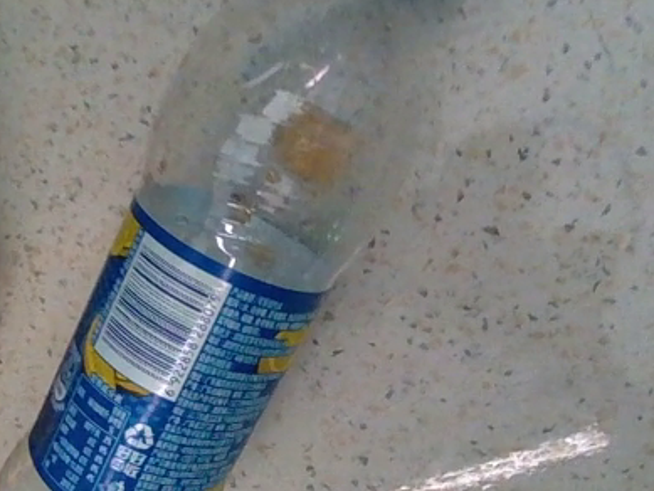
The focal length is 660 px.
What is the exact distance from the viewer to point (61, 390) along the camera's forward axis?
0.545ft

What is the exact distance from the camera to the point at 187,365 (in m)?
0.152

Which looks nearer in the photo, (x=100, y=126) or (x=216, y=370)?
(x=216, y=370)

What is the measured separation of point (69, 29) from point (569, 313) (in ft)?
0.578

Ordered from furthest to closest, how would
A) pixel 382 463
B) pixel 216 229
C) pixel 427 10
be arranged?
1. pixel 382 463
2. pixel 427 10
3. pixel 216 229

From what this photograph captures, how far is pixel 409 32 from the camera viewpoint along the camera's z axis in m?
0.165

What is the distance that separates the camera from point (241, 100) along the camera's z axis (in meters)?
0.158

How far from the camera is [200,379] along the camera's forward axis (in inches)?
6.05

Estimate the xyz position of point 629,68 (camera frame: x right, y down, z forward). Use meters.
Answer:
(0.080, -0.047, 0.176)

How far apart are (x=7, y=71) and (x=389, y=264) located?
141 mm

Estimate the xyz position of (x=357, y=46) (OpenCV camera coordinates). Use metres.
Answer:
(0.007, -0.048, 0.159)

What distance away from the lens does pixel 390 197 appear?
186mm

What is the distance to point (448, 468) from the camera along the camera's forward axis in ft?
0.659

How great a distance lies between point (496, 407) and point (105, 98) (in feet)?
0.509

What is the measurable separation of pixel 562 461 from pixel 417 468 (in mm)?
43

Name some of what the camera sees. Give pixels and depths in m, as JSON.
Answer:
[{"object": "blue-label bottle", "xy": [192, 359], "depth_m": 0.152}]

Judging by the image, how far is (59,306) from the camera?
224 mm

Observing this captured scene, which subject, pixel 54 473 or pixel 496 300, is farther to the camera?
pixel 496 300
